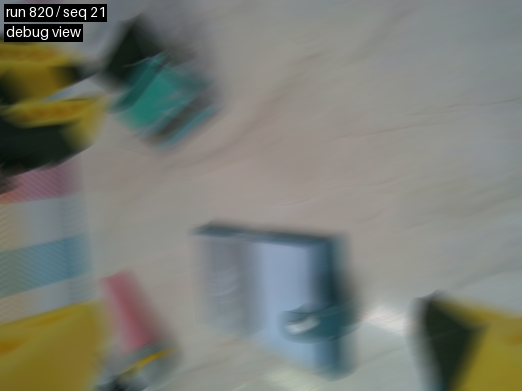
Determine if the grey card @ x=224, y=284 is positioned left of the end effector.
Yes.
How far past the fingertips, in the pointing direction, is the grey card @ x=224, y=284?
166 mm.
